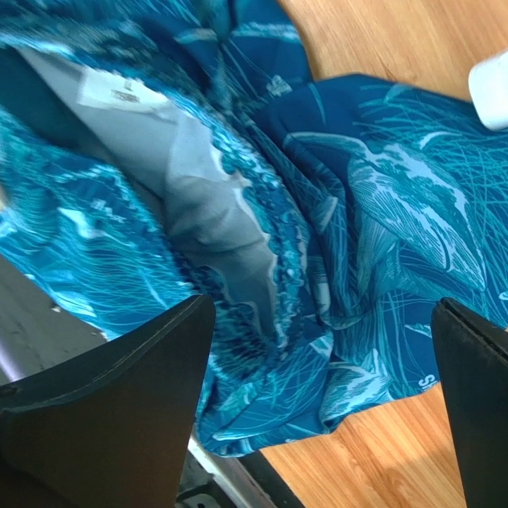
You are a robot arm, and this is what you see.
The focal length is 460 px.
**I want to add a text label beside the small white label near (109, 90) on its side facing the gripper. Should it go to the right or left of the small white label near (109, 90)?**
Right.

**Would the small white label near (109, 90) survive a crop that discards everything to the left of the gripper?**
No.

